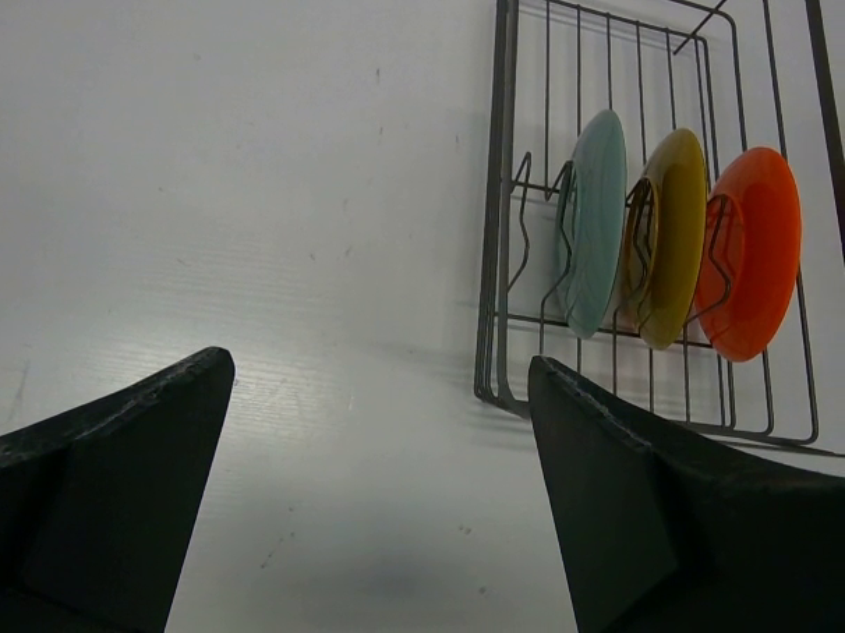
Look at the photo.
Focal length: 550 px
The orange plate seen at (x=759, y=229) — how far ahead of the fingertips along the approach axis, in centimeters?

approximately 17.2 centimeters

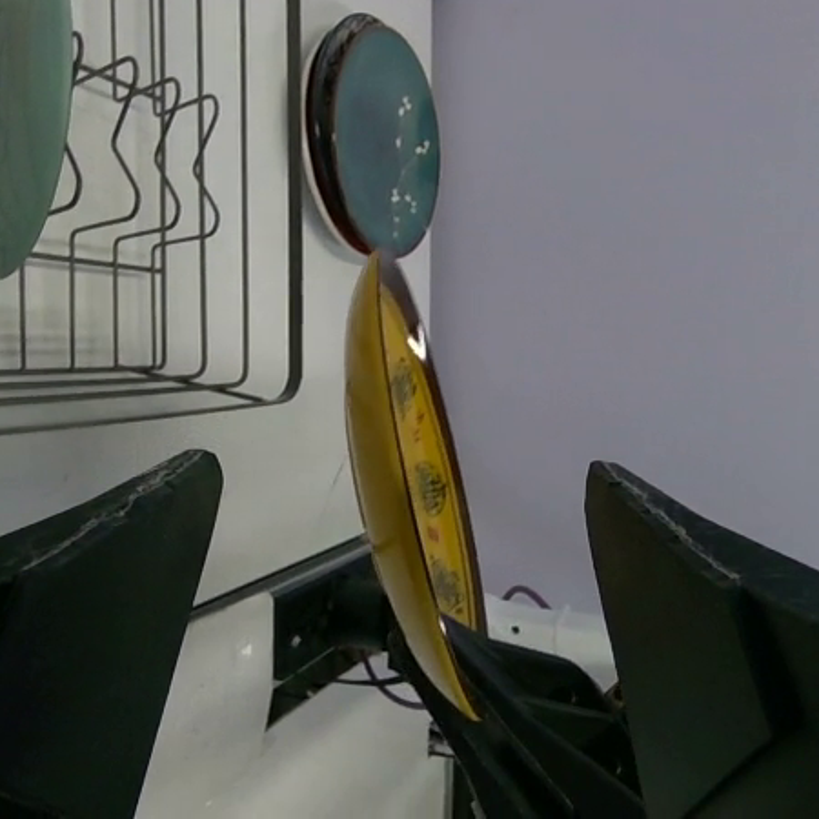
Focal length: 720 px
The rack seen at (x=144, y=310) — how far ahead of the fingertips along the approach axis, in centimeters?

approximately 25.3 centimeters

